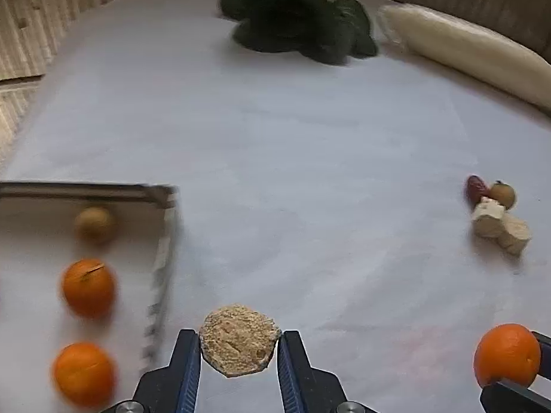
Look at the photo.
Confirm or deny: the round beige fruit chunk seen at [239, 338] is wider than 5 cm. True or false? False
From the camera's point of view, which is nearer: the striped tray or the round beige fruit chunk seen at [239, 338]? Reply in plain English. The closer one is the round beige fruit chunk.
